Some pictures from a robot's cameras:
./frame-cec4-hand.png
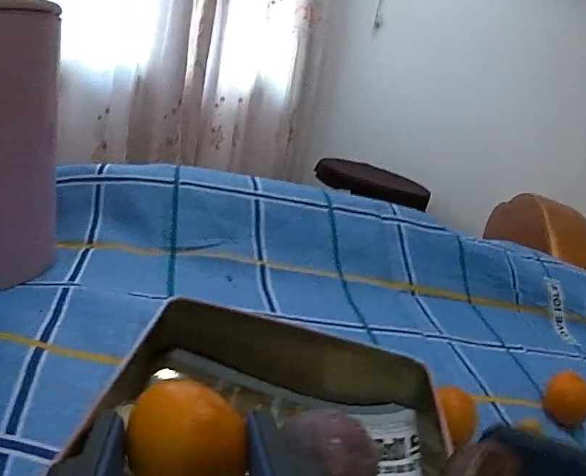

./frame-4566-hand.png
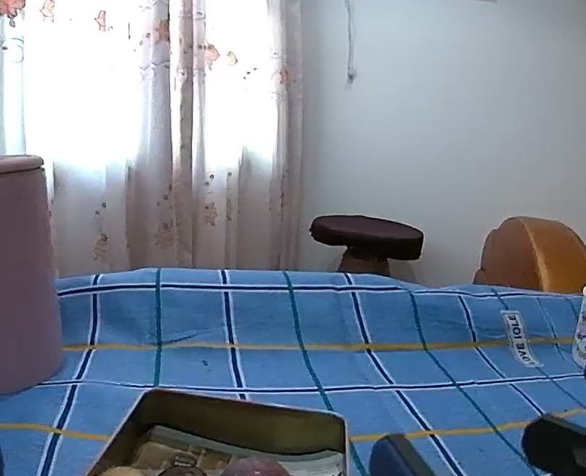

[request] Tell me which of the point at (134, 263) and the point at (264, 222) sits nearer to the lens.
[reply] point at (134, 263)
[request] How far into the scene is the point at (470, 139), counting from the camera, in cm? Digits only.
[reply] 247.1
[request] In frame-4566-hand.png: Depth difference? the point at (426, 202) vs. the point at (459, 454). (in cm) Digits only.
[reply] 229.0
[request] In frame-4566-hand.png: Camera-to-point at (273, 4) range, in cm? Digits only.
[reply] 221.4
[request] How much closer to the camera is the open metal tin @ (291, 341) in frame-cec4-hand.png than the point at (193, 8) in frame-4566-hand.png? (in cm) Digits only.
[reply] 130.5
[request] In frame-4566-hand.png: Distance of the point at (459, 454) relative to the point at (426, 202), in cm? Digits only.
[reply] 241.8
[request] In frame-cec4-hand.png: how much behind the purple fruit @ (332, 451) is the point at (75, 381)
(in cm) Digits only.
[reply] 5.1
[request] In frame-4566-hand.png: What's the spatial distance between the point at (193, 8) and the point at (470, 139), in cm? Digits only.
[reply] 171.4
